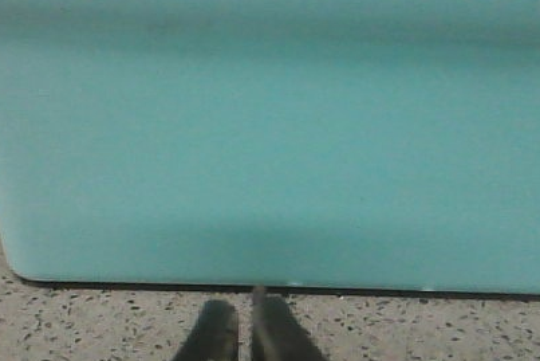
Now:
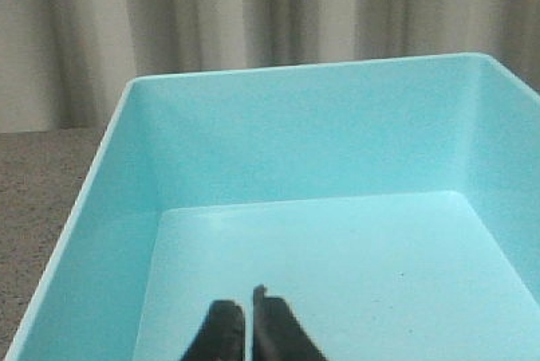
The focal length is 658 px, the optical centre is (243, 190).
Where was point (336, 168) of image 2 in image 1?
out of view
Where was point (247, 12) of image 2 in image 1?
out of view
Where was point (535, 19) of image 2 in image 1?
out of view
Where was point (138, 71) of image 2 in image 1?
out of view
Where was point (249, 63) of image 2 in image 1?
out of view
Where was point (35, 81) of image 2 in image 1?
out of view
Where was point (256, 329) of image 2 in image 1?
on the gripper
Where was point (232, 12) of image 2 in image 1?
out of view
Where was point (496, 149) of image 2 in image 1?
out of view
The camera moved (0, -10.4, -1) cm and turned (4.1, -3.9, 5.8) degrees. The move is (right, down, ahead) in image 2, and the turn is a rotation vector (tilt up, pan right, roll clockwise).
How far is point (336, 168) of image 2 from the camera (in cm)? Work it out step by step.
Same point in image 1: out of view, so can't triangulate
Depth ≈ 46.0 cm
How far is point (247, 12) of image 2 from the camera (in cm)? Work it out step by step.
Same point in image 1: out of view, so can't triangulate
Depth ≈ 59.2 cm
